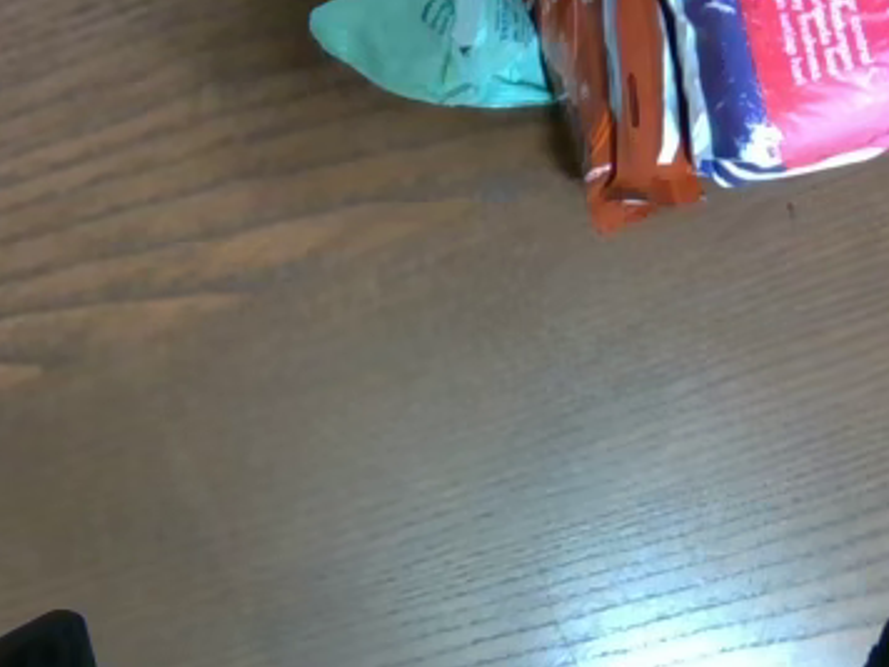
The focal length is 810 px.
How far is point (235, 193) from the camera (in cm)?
27.0
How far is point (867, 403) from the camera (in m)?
0.27
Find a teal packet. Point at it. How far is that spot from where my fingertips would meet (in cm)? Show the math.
Where the fingertips would meet: at (463, 660), depth ≈ 9.5 cm
Teal packet: at (425, 26), depth ≈ 22.4 cm
Forward = object depth - fingertip depth = 22.4 - 9.5 = 12.9 cm
Right of the fingertips ≈ -1.2 cm
Down from the fingertips ≈ -13.0 cm
Total distance = √(forward² + right² + down²) = √(12.9² + (-1.2)² + (-13.0)²) = 18.4 cm
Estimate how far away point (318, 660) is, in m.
0.28
